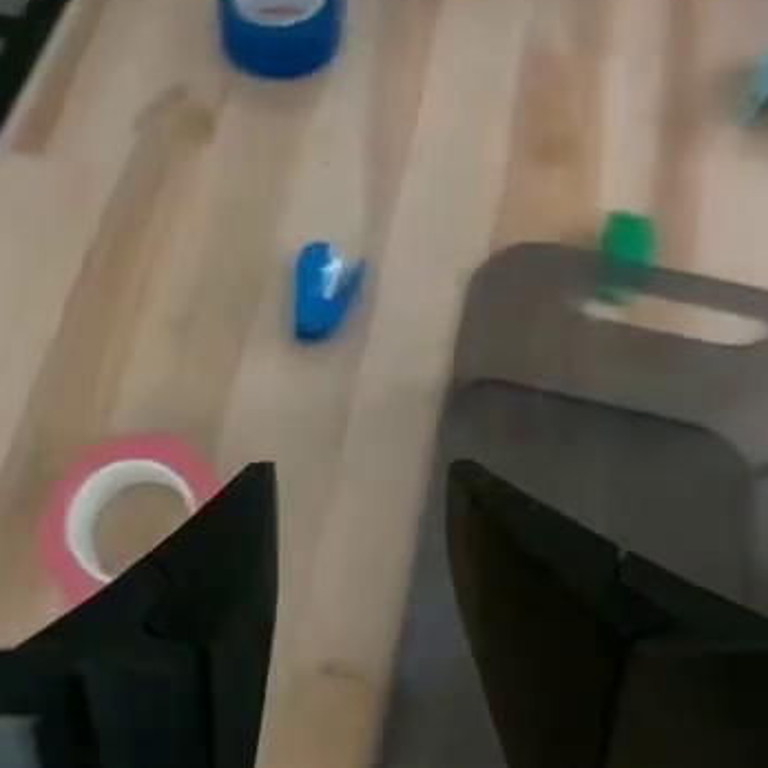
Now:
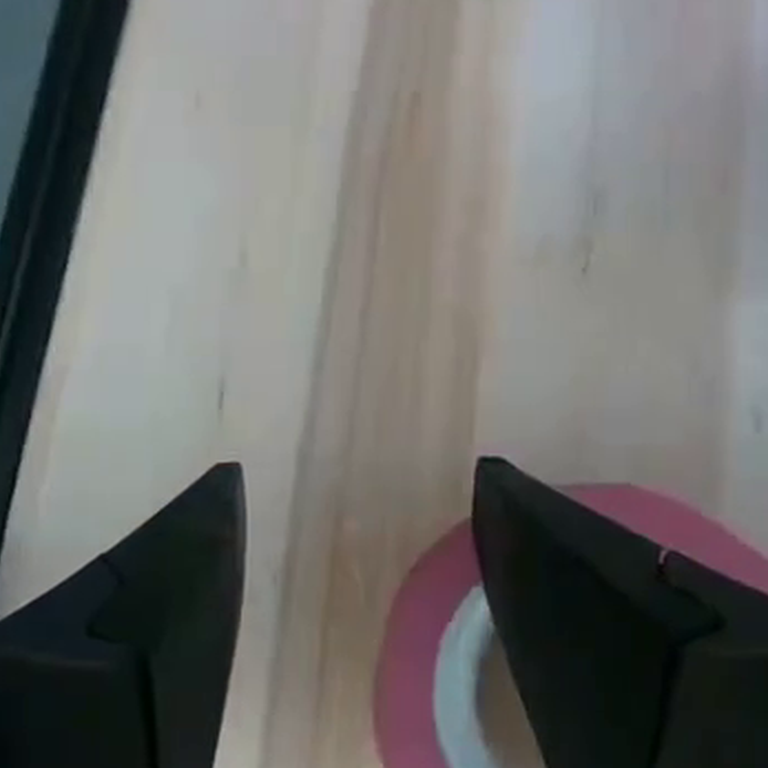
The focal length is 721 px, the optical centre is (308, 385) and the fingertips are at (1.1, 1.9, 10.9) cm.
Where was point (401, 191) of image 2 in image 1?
[106, 290]
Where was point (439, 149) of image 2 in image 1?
[129, 271]
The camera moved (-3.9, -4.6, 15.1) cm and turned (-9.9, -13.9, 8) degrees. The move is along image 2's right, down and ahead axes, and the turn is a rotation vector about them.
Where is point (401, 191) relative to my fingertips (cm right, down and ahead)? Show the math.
In image 1: (106, 290)
Lens distortion: small
With the camera's turn undone = (106, 290) rotated by (9.9, 13.9, -8) degrees = (262, 183)
Disparity in x = 262 - 401 = -139 px
Pixels from centre = 262 - 308 = -46 px
Depth = (focal length · move right - pixels from centre · move ahead) / disparity = (721 · (-3.9) - (-46) · 15.1) / (-139) = (-2811.9 - (-694.6)) / (-139) = -2117.3 / (-139) = 15.2 cm
Right of the camera = (x - centre x) · depth / focal length = (401 - 308) · 15.2 / 721 = 2.0 cm
Down from the camera = (y - centre y) · depth / focal length = (191 - 385) · 15.2 / 721 = -4.1 cm
From the fingertips = (right, down, depth) - fingertips = (2.0, -4.1, 15.2) - (1.1, 1.9, 10.9) = (0.9, -6.0, 4.3) cm
Between the fingers? no
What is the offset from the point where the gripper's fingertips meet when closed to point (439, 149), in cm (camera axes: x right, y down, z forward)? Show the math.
In image 1: (129, 271)
Lens distortion: small
With the camera's turn undone = (129, 271) rotated by (9.9, 13.9, -8) degrees = (281, 159)
Disparity in x = 281 - 439 = -158 px
Pixels from centre = 281 - 308 = -27 px
Depth = (focal length · move right - pixels from centre · move ahead) / disparity = (721 · (-3.9) - (-27) · 15.1) / (-158) = (-2811.9 - (-407.7)) / (-158) = -2404.2 / (-158) = 15.2 cm
Right of the camera = (x - centre x) · depth / focal length = (439 - 308) · 15.2 / 721 = 2.8 cm
Down from the camera = (y - centre y) · depth / focal length = (149 - 385) · 15.2 / 721 = -5.0 cm
From the fingertips = (right, down, depth) - fingertips = (2.8, -5.0, 15.2) - (1.1, 1.9, 10.9) = (1.7, -6.9, 4.3) cm
Between the fingers? no
